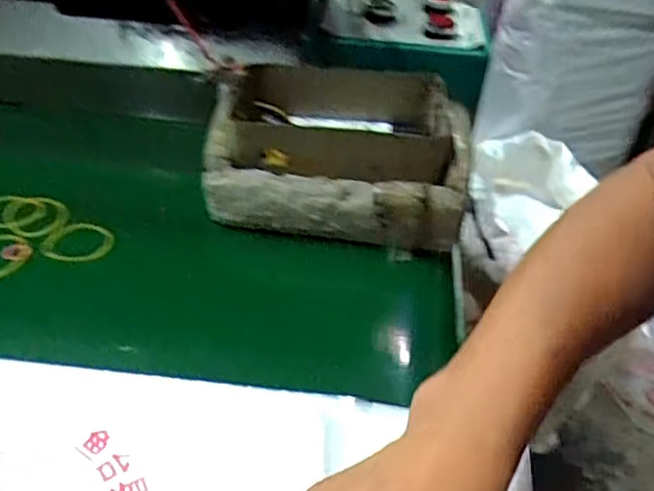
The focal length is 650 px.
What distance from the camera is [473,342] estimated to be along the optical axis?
1.036ft

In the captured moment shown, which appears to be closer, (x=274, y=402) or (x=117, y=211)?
(x=274, y=402)

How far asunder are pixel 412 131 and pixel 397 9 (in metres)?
0.125

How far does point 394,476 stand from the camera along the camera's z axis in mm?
271

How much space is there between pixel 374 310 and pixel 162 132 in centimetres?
27.6

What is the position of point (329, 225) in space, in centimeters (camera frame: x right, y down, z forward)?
(0.2, -1.5, 48.7)

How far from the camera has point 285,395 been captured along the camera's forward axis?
0.375 metres

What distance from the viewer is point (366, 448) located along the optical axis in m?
0.357

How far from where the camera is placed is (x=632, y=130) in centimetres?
157.4

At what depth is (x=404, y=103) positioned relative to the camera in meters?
0.550

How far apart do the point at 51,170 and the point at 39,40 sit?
0.122 metres

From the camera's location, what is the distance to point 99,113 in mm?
622

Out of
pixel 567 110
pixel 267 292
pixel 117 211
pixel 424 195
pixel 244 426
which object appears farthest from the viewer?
pixel 567 110

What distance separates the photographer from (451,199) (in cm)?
47.1

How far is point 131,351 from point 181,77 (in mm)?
260

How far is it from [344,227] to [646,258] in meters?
0.226

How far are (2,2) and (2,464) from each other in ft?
1.431

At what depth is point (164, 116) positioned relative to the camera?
0.616 metres

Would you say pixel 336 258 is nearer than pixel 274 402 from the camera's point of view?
No

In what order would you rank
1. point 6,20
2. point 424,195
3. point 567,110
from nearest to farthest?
1. point 424,195
2. point 6,20
3. point 567,110

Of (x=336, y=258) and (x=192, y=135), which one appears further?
(x=192, y=135)

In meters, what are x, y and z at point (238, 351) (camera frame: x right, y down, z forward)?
(-0.081, 0.097, 0.599)

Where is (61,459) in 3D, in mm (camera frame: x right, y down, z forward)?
(-139, 112, 345)
